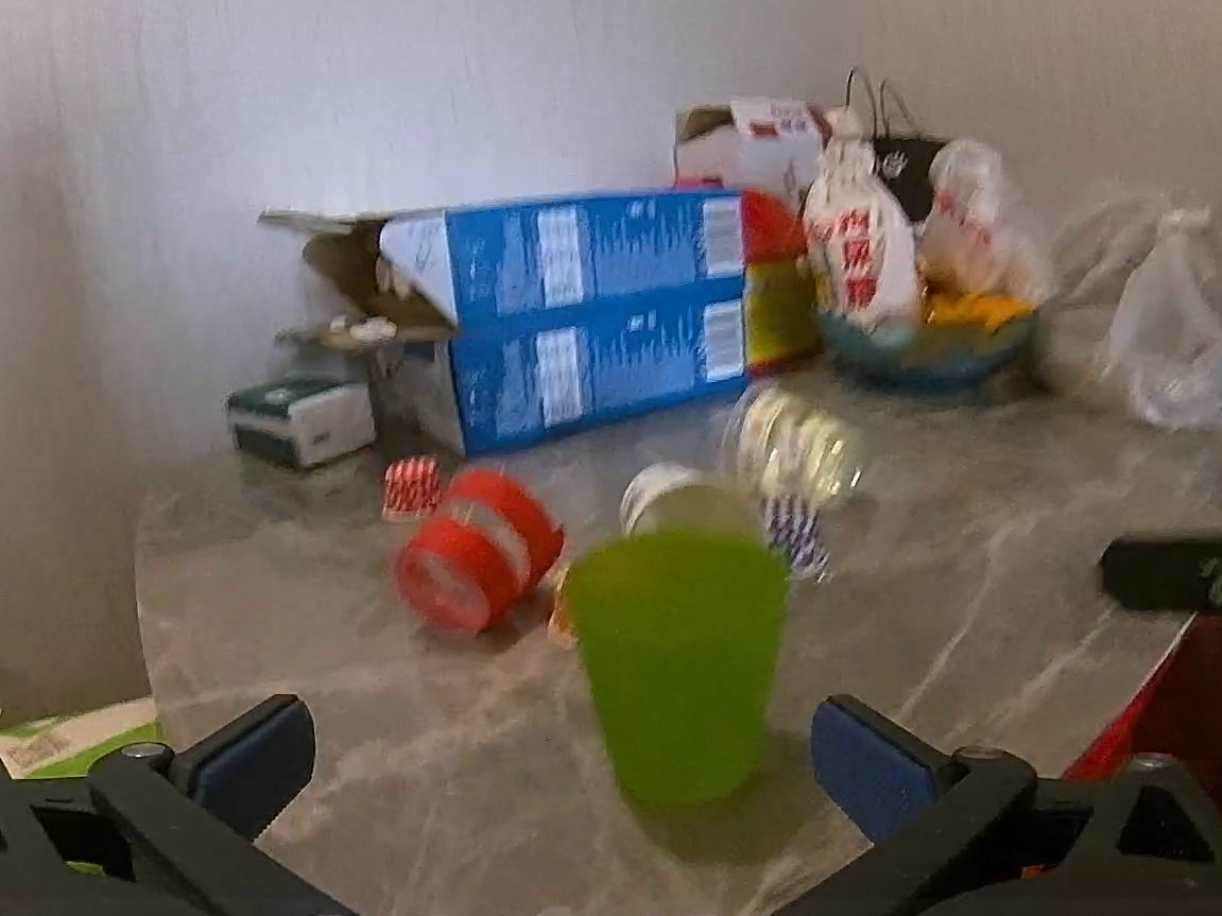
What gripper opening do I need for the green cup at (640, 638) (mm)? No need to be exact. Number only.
63
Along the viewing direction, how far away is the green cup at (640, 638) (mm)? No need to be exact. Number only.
237
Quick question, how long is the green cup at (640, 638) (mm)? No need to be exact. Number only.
98
